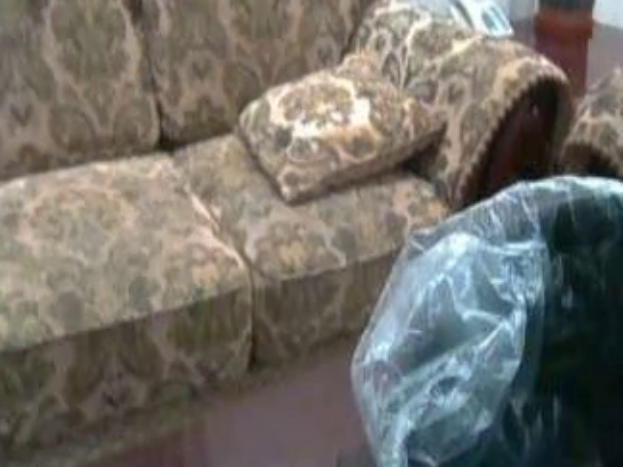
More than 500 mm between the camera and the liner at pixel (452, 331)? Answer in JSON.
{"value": false}
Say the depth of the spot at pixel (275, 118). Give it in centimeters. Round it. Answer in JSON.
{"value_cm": 155}
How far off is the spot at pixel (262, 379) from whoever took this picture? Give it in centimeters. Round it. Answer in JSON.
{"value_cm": 126}
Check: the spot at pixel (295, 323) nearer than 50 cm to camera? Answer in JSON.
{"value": false}
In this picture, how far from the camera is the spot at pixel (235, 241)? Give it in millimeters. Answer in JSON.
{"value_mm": 1311}
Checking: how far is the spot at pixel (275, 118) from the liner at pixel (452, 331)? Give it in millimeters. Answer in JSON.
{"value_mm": 1341}
